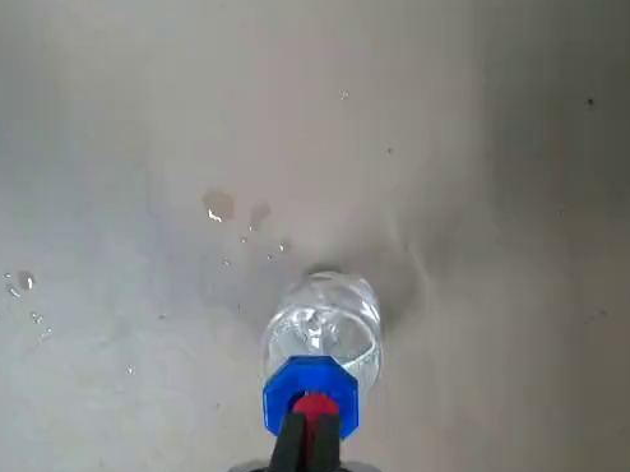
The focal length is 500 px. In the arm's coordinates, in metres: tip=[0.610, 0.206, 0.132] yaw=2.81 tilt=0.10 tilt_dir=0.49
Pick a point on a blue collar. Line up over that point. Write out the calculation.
Blue collar: pixel (307, 387)
Going straight down, the gripper lands at: (341, 319)
Gap right in the image ≈ -0.005 m
Gap up in the image ≈ 0.008 m, after correcting for the viewing angle (in raw pixels, the point is below the landing spot)
Image right, in the arm's axes = (cos(yaw), sin(yaw)) = (cos(2.81), sin(2.81)) = (-0.946, 0.326)
Image up, in the arm's axes = (-sin(yaw), cos(yaw)) = (-0.326, -0.946)
Move = gap right · image right + gap up · image up = -0.005 · (-0.946, 0.326) + 0.008 · (-0.326, -0.946) = (0.002, -0.009) m
New position = tip + move = (0.610, 0.206) + (0.002, -0.009) = (0.612, 0.197) m
Length of the move = √(0.002² + (-0.009)²) = 0.009 m
Lined up to begin with (within 0.02 m)? 0.009 < 0.02, so yes
